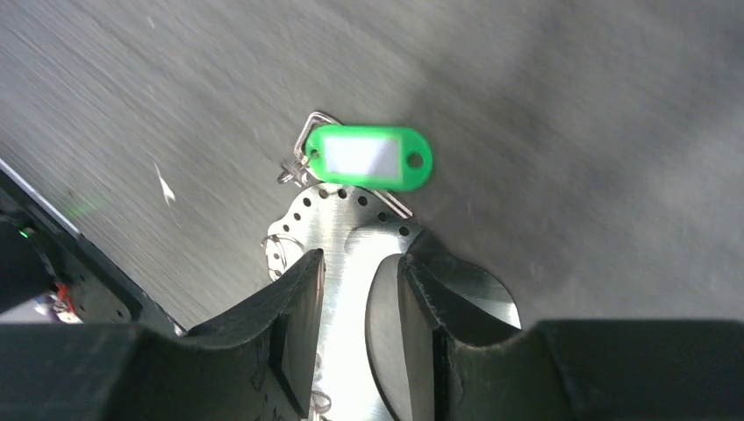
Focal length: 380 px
open gripper how much for the green key (meters)? Format: JSON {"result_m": 0.022}
